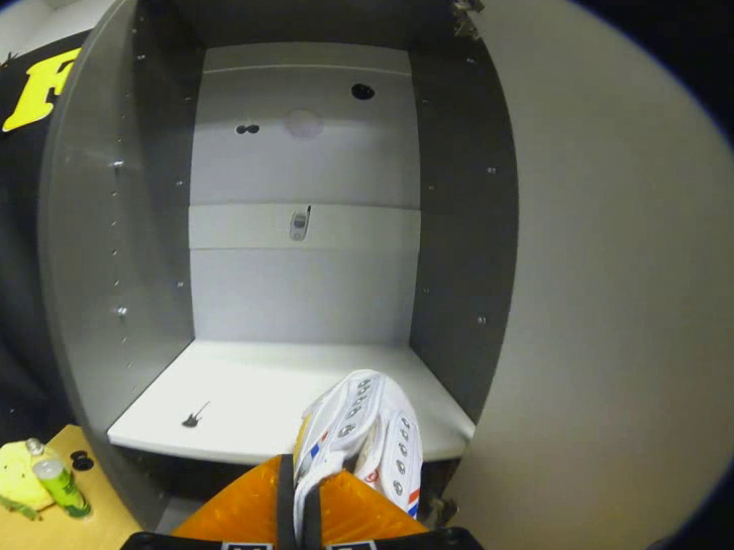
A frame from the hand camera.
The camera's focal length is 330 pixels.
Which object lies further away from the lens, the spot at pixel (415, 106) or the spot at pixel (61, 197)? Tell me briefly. Looks like the spot at pixel (415, 106).
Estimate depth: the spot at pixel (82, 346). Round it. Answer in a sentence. That's 0.20 metres.
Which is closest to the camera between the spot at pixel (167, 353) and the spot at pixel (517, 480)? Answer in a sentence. Pretty sure it's the spot at pixel (517, 480).
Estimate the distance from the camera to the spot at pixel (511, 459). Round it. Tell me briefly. Close to 0.21 metres.
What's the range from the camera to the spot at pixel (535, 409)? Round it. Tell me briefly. Estimated at 0.21 metres.
